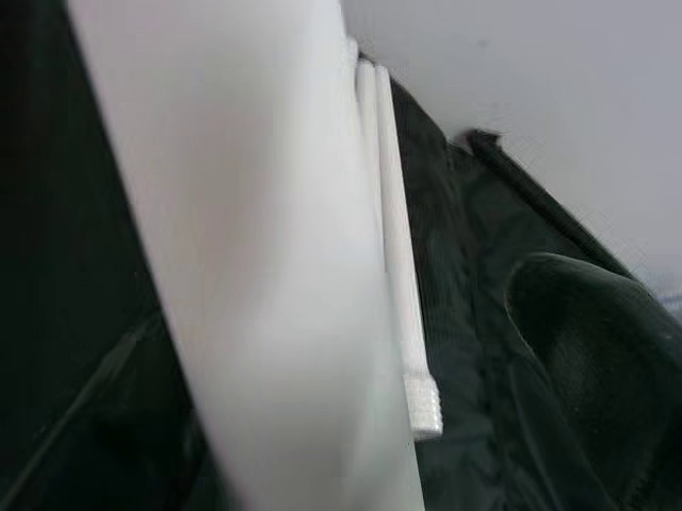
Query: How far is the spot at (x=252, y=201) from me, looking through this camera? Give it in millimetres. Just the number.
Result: 62
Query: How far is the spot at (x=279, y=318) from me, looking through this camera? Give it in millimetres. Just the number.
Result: 62
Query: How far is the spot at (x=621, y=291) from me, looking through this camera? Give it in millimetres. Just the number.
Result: 71
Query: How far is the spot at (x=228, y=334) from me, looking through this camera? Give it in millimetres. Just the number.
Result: 61
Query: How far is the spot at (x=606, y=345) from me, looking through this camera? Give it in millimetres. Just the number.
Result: 66
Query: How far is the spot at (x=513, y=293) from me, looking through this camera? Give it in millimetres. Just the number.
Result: 95
